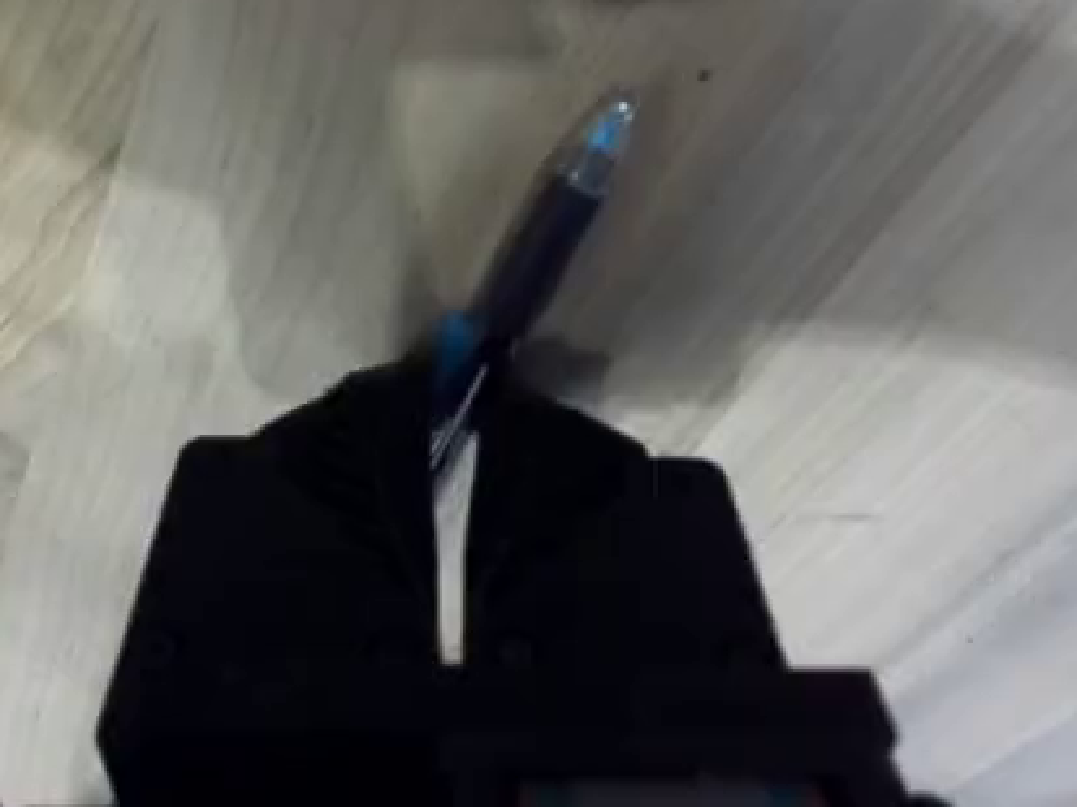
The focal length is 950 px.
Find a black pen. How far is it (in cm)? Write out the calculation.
Pixel: (539, 238)
Edges: (492, 262), (552, 299)
Size in pixels = √((552 - 492)² + (299 - 262)²) = 70 px
True size ≈ 1.4 cm
Distance from the camera = focal length × true size / size in pixels = 950 × 1.4 / 70 = 19.0 cm
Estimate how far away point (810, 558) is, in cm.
23.2
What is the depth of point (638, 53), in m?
0.160
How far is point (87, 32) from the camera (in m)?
0.163
